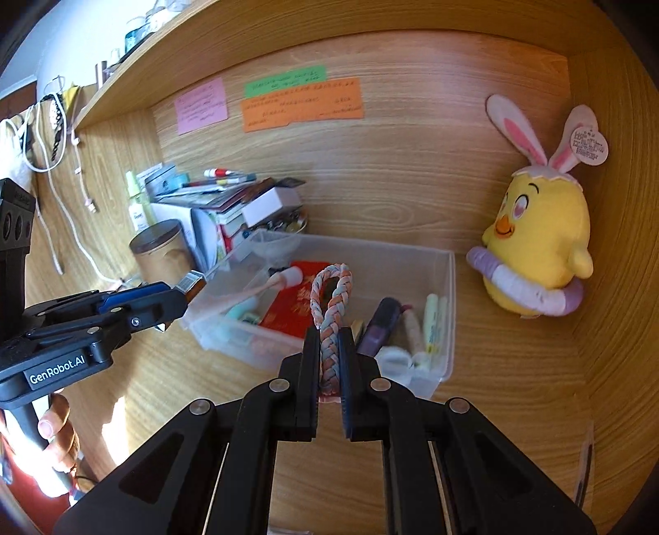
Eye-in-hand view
> Could you estimate how far the spot at pixel 486,252 is from the camera (centimetres)? Round it.
approx. 24 cm
> How much further away from here is the spot at pixel 378,79 than the spot at pixel 299,375 (centimetres)? Round it.
approx. 19 cm
> Next, the distance between the spot at pixel 486,252 and the spot at pixel 299,375. Use centimetres. Round it.
approx. 25 cm
> Which sits further from the lens, the spot at pixel 242,286 or the spot at pixel 386,372?
the spot at pixel 242,286
